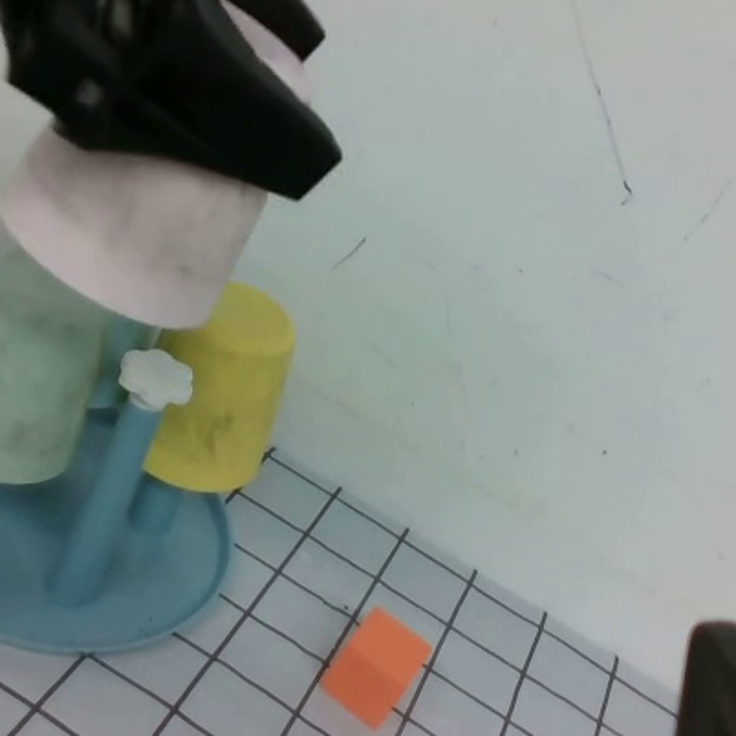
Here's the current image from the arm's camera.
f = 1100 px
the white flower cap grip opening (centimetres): 2.6
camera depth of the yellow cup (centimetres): 44.4
